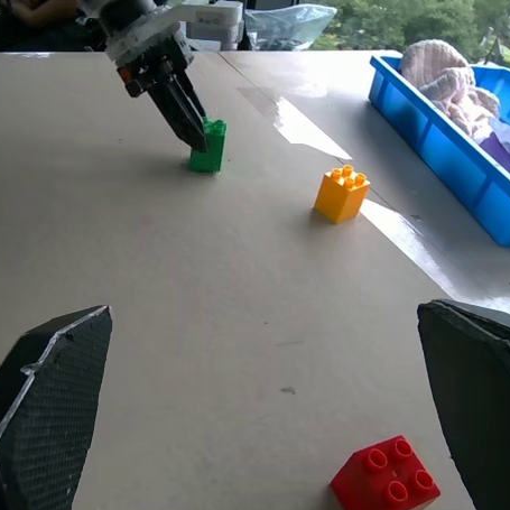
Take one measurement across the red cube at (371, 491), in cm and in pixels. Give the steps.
Physical size: about 4.4 cm
Opposite edges: (343, 507), (422, 465)
Size in the image = sqrt((422 - 343)^2 + (507 - 465)^2) = 89 px
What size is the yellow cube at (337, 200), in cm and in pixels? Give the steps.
Physical size: about 4.7 cm
Opposite edges: (329, 219), (352, 168)
Size in the image = sqrt((352 - 329)^2 + (219 - 168)^2) = 56 px
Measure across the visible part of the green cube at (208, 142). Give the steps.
Physical size: about 4.7 cm
Opposite edges: (204, 172), (211, 121)
Size in the image = sqrt((211 - 204)^2 + (172 - 121)^2) = 51 px
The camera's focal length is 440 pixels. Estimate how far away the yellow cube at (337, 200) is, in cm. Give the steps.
Distance = focal length * physical size / size in the image = 440 * 4.7 / 56 = 36.9 cm
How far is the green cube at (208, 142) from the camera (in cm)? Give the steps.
Distance = focal length * physical size / size in the image = 440 * 4.7 / 51 = 40.5 cm
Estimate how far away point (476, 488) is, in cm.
7.5
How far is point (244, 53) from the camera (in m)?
0.671
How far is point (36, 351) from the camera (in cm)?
7.3
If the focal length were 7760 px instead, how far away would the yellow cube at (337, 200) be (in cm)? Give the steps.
Distance = focal length * physical size / size in the image = 7760 * 4.7 / 56 = 651.3 cm
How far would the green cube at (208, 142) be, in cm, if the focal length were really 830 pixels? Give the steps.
Distance = focal length * physical size / size in the image = 830 * 4.7 / 51 = 76.5 cm
